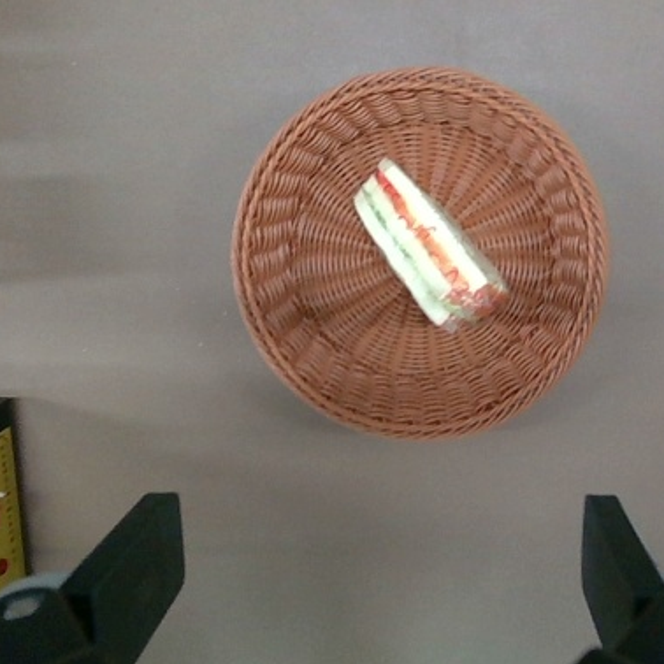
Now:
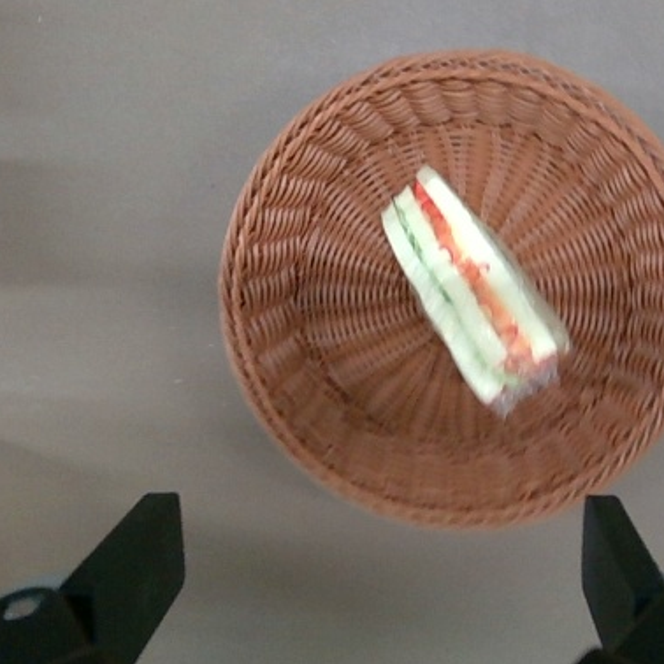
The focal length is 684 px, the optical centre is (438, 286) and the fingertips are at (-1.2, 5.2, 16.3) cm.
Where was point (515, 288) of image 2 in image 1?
[455, 241]
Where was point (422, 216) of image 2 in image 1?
[384, 196]
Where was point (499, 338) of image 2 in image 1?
[445, 279]
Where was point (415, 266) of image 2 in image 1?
[381, 234]
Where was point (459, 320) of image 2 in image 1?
[416, 269]
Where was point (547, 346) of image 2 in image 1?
[481, 281]
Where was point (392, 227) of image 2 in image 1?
[362, 206]
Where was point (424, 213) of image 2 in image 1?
[385, 193]
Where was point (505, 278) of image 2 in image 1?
[447, 234]
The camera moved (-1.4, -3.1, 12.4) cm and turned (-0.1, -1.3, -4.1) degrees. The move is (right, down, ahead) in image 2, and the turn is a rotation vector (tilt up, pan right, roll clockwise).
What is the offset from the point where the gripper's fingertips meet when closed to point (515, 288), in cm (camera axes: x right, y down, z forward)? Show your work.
In image 1: (455, 241)
Lens distortion: small
Corrected for the turn = (455, 241) rotated by (0.1, 1.3, 4.1) degrees = (474, 242)
Disparity in y = 242 − 288 = -46 px
Pixels from centre = 242 − 286 = -44 px
Depth = (focal length × move down − pixels from centre × move ahead) ÷ disparity = (684 × (-3.1) − (-44) × 12.4) ÷ (-46) = (-2120.4 − (-545.6)) ÷ (-46) = -1574.8 ÷ (-46) = 34.2 cm
Right of the camera = (x − centre x) × depth ÷ focal length = (515 − 438) × 34.2 ÷ 684 = 3.9 cm
Down from the camera = (y − centre y) × depth ÷ focal length = (288 − 286) × 34.2 ÷ 684 = 0.1 cm
From the fingertips = (right, down, depth) − fingertips = (3.9, 0.1, 34.2) − (-1.2, 5.2, 16.3) = (5.1, -5.1, 17.9) cm
Between the fingers? no
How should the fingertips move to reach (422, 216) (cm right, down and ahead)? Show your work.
In image 1: (384, 196)
Lens distortion: small
Corrected for the turn = (384, 196) rotated by (0.1, 1.3, 4.1) degrees = (406, 192)
Disparity in y = 192 − 216 = -24 px
Pixels from centre = 192 − 286 = -94 px
Depth = (focal length × move down − pixels from centre × move ahead) ÷ disparity = (684 × (-3.1) − (-94) × 12.4) ÷ (-24) = (-2120.4 − (-1165.6)) ÷ (-24) = -954.8 ÷ (-24) = 39.8 cm
Right of the camera = (x − centre x) × depth ÷ focal length = (422 − 438) × 39.8 ÷ 684 = -0.9 cm
Down from the camera = (y − centre y) × depth ÷ focal length = (216 − 286) × 39.8 ÷ 684 = -4.1 cm
From the fingertips = (right, down, depth) − fingertips = (-0.9, -4.1, 39.8) − (-1.2, 5.2, 16.3) = (0.3, -9.3, 23.5) cm
Between the fingers? no
